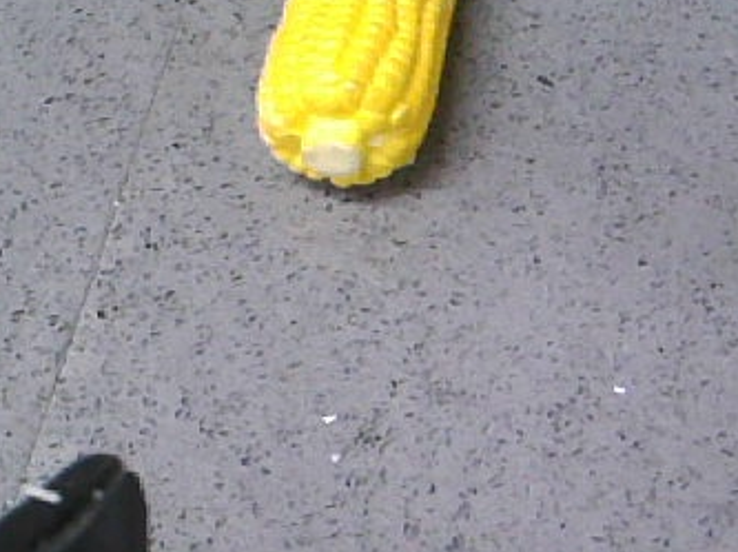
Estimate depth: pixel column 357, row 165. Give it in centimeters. Somewhere near 30.0 centimeters.
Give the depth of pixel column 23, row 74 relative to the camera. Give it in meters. It's about 0.358 meters away.
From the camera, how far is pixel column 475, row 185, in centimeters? Close to 32.5 centimeters.
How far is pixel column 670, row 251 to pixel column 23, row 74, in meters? I'd say 0.210 meters.
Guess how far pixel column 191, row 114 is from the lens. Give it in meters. I'd estimate 0.346 meters.
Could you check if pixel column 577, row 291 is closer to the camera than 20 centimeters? no
